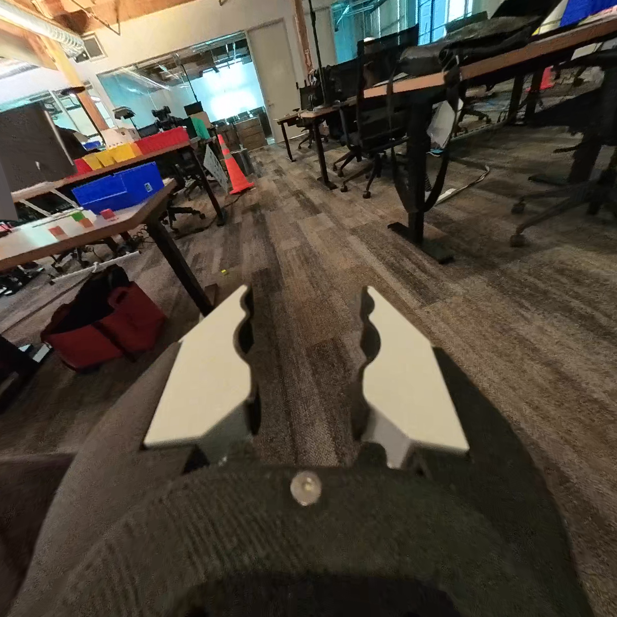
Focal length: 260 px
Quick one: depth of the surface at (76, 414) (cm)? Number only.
113.2

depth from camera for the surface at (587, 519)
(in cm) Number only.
54.6

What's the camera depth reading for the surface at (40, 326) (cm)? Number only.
191.1

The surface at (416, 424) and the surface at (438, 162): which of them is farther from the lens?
surface at (438, 162)

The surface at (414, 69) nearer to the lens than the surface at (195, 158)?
yes

